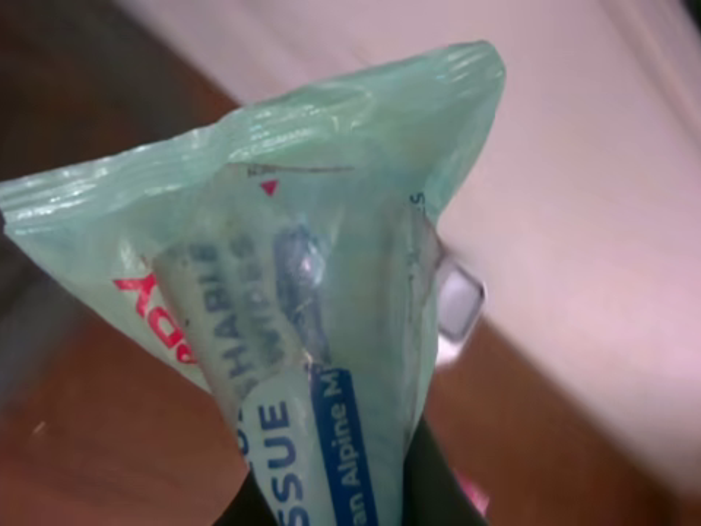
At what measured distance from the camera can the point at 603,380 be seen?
2.526 feet

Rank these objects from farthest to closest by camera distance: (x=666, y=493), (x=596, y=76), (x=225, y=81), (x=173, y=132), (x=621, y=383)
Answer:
(x=666, y=493), (x=621, y=383), (x=225, y=81), (x=173, y=132), (x=596, y=76)

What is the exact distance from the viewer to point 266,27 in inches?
19.05

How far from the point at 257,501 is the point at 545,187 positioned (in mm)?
515

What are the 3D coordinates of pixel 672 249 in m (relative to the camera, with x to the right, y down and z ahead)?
(0.353, -0.015, 0.511)

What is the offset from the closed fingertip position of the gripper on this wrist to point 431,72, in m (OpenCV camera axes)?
(0.017, -0.074, 0.004)

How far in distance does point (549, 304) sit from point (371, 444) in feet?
2.183

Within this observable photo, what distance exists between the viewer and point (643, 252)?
53.0 centimetres

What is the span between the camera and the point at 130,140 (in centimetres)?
48.4

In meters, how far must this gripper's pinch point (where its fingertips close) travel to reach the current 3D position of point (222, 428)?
0.423

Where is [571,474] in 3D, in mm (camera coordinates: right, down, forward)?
(378, 361, 799)

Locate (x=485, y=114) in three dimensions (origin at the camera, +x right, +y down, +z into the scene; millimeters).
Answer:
(29, -32, 101)

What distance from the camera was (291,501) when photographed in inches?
2.38

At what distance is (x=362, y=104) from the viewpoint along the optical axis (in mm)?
96

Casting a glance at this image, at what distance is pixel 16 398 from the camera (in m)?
0.383

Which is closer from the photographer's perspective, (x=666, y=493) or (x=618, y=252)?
(x=618, y=252)

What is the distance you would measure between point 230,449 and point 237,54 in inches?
16.61

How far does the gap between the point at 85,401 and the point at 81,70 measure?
1.042 feet

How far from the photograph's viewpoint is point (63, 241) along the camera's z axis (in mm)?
98

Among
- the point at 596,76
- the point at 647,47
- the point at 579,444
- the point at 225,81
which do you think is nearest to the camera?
the point at 647,47

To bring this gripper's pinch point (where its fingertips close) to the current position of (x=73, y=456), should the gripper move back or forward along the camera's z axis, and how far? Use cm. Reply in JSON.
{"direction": "forward", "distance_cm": 30.3}

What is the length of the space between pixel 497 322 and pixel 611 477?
413 mm

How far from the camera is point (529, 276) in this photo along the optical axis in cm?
63.9

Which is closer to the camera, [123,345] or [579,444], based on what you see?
[123,345]

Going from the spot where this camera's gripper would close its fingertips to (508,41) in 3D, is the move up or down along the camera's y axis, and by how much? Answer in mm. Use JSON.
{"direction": "up", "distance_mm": 225}

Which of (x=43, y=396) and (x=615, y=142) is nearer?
(x=43, y=396)

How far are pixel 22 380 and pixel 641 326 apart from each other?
704 mm
